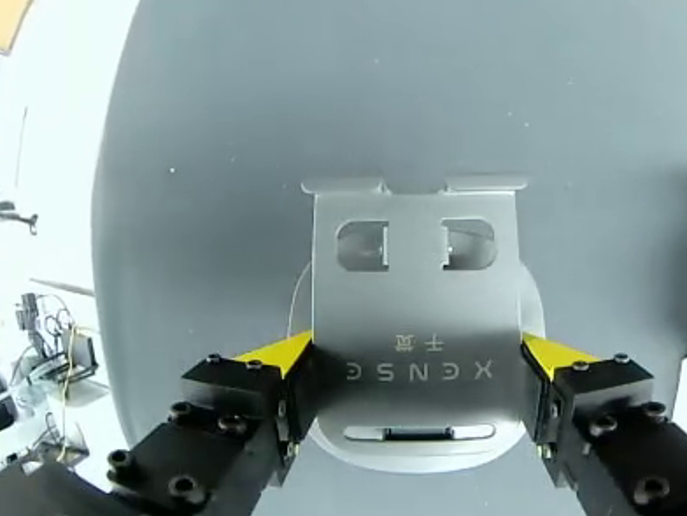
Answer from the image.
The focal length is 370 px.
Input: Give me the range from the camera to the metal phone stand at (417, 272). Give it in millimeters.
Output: About 94 millimeters
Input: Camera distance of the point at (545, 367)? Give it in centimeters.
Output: About 7.8 centimeters
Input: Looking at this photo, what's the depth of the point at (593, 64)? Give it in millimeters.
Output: About 213 millimeters
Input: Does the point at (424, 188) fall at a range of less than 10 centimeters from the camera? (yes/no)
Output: No
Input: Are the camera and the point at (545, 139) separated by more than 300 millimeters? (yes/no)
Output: No
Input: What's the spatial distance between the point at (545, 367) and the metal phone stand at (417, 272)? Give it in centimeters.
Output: About 4.1 centimeters
